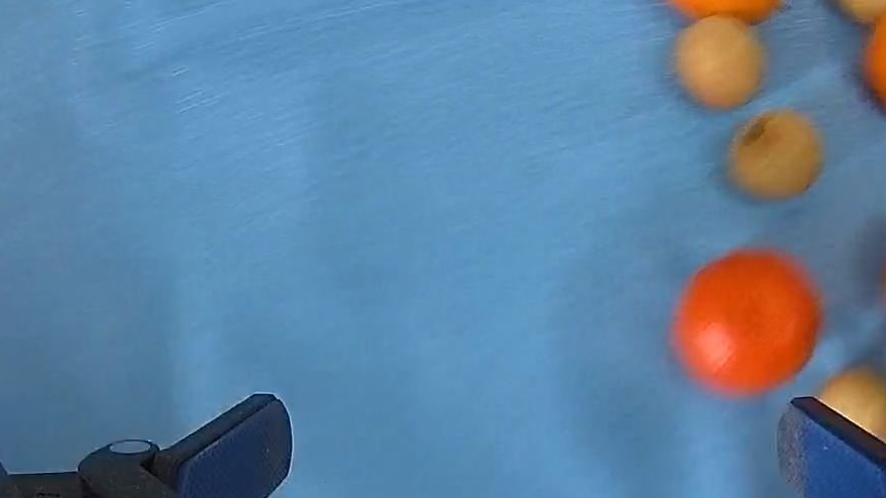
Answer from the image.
* **object width the tan fruit at column 720, row 59:** 2.6 centimetres
* **sensor-to-tan fruit at column 720, row 59 distance:** 20.6 centimetres
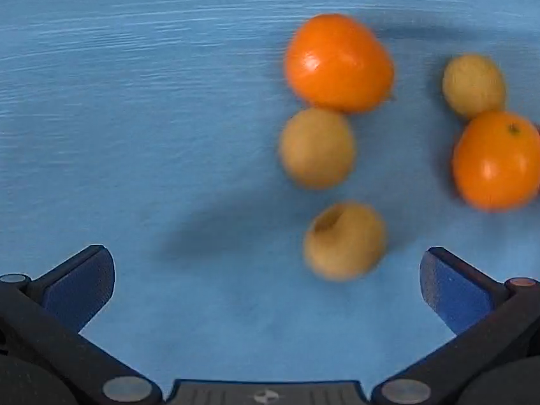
* **object width the golden-brown round fruit at column 316, row 140:** 2.6 centimetres
* **sensor-to-blue patterned cloth distance:** 18.3 centimetres
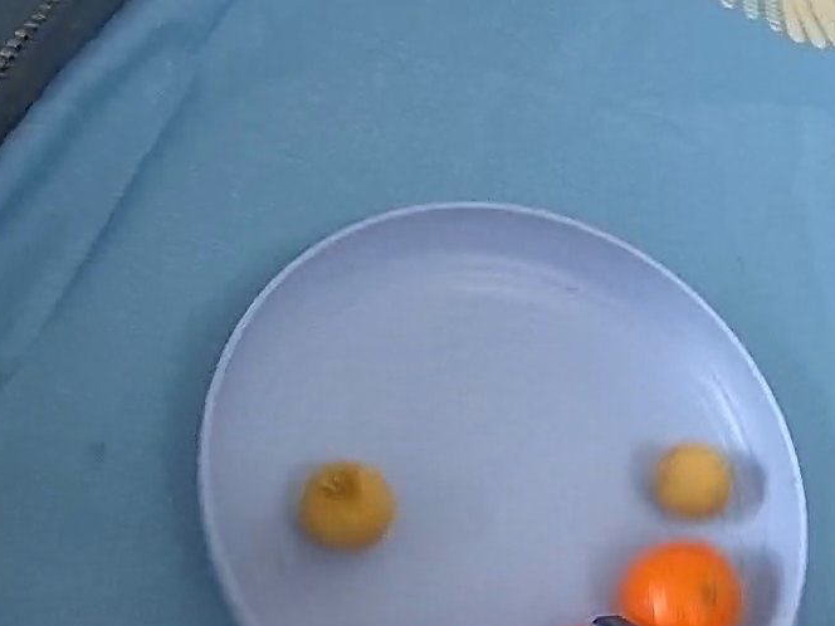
* **sensor-to-golden-brown round fruit at column 343, row 508 distance:** 26.1 centimetres
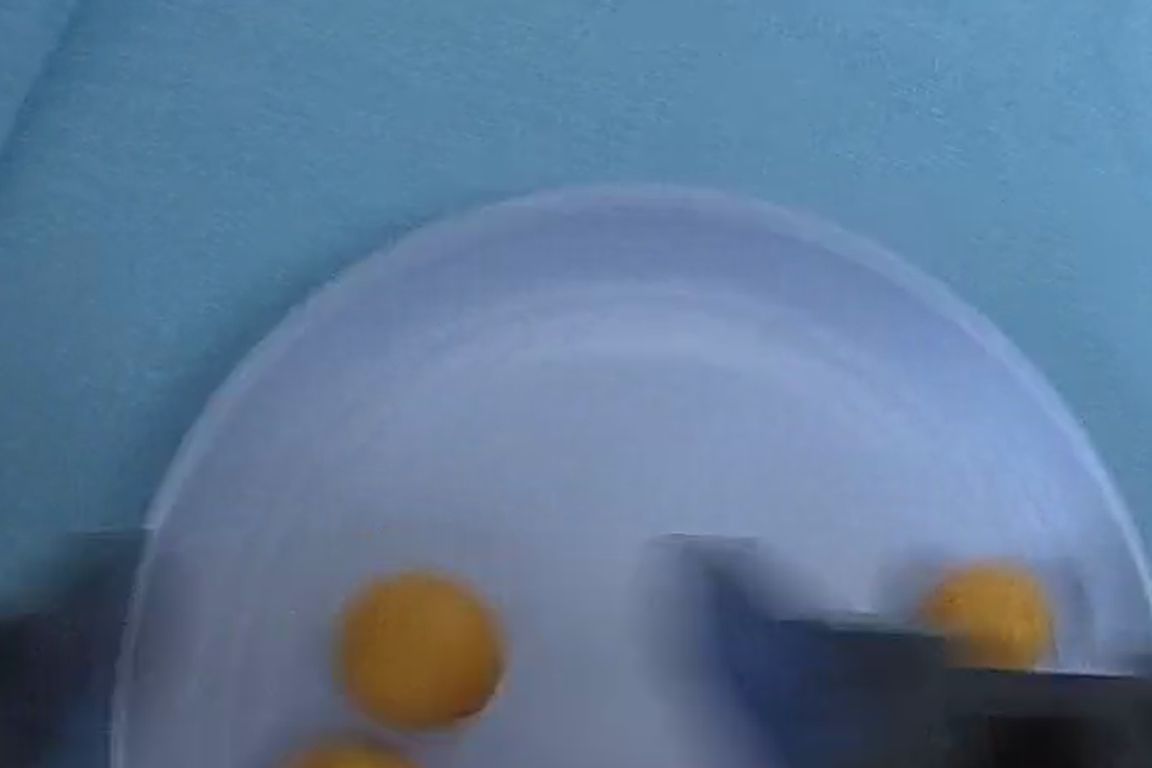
* **sensor-to-golden-brown round fruit at column 420, row 641 distance:** 19.8 centimetres
